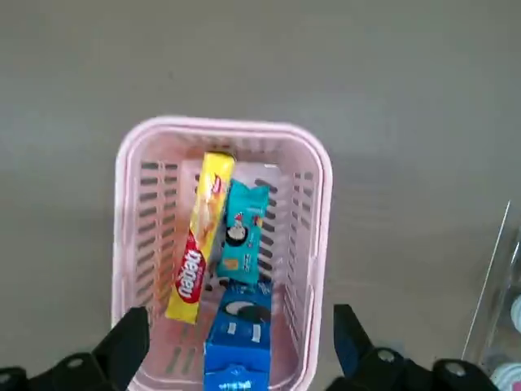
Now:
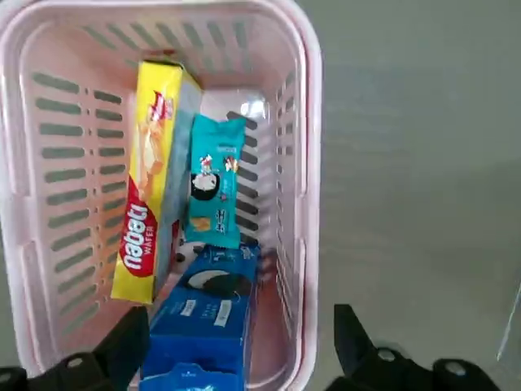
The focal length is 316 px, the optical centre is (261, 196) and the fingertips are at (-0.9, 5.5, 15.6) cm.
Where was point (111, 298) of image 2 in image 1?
[164, 317]
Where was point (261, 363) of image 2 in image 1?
[276, 371]
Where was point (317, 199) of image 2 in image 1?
[324, 260]
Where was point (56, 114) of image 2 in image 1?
[147, 186]
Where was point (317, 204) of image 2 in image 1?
[324, 263]
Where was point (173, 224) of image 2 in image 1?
[211, 264]
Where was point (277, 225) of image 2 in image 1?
[287, 268]
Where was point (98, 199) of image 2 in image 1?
[159, 243]
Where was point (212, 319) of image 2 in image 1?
[250, 336]
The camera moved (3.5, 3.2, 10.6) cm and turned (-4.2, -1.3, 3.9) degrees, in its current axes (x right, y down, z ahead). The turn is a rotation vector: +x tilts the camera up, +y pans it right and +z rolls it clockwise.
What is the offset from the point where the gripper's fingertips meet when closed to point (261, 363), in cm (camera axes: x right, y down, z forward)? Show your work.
Match in image 1: (276, 371)
Lens distortion: small
Without the rotation = (276, 371) rotated by (4.2, 1.3, -3.9) degrees = (293, 341)
Parallax in x = 293 - 261 = 32 px
Pixels from centre = 293 - 261 = 32 px
Depth = (focal length * move right - pixels from centre * move ahead) / parallax = (316 * 3.5 - 32 * 10.6) / 32 = (1106 - 339.2) / 32 = 766.8 / 32 = 24.0 cm
Right of the camera = (x - centre x) * depth / focal length = (261 - 261) * 24.0 / 316 = 0.0 cm
Down from the camera = (y - centre y) * depth / focal length = (363 - 196) * 24.0 / 316 = 12.7 cm
From the fingertips = (right, down, depth) - fingertips = (0.0, 12.7, 24.0) - (-0.9, 5.5, 15.6) = (0.9, 7.2, 8.4) cm
Between the fingers? no
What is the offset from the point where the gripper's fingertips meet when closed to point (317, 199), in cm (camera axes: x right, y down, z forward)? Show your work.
Match in image 1: (324, 260)
Lens distortion: small
Without the rotation = (324, 260) rotated by (4.2, 1.3, -3.9) degrees = (334, 232)
Parallax in y = 232 - 199 = 33 px
Pixels from centre = 232 - 196 = 36 px
Depth = (focal length * move down - pixels from centre * move ahead) / parallax = (316 * 3.2 - 36 * 10.6) / 33 = (1011.2 - 381.6) / 33 = 629.6 / 33 = 19.1 cm
Right of the camera = (x - centre x) * depth / focal length = (317 - 261) * 19.1 / 316 = 3.4 cm
Down from the camera = (y - centre y) * depth / focal length = (199 - 196) * 19.1 / 316 = 0.2 cm
From the fingertips = (right, down, depth) - fingertips = (3.4, 0.2, 19.1) - (-0.9, 5.5, 15.6) = (4.3, -5.3, 3.5) cm
Between the fingers? no
